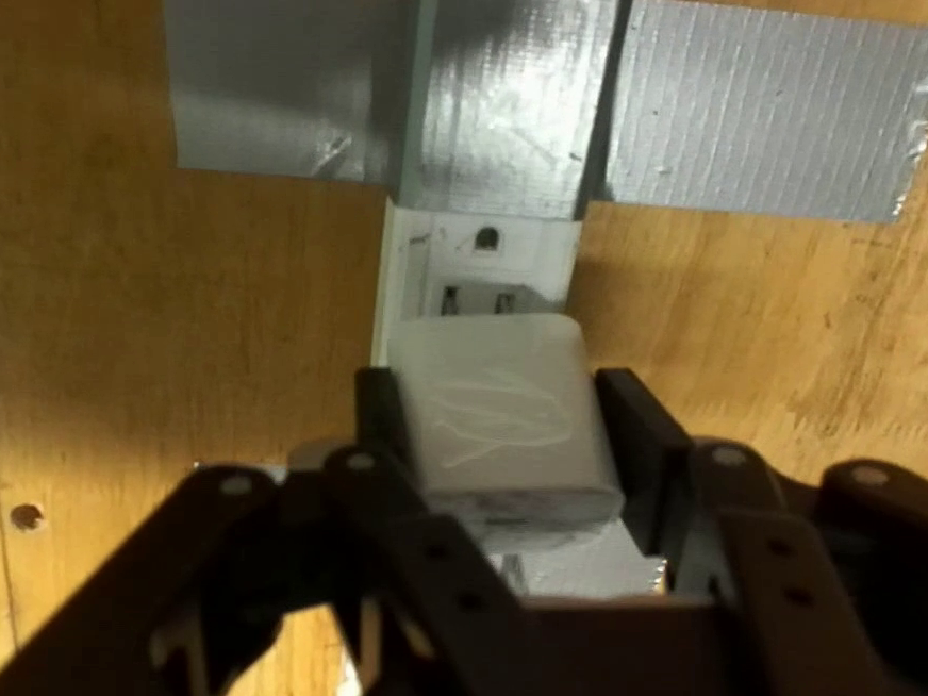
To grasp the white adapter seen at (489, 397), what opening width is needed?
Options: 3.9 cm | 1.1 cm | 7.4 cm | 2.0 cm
3.9 cm
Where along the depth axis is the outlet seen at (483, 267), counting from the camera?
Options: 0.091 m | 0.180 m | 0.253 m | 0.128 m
0.180 m
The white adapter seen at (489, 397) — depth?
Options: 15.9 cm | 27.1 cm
15.9 cm
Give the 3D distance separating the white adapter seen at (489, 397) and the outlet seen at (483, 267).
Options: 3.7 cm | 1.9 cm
3.7 cm
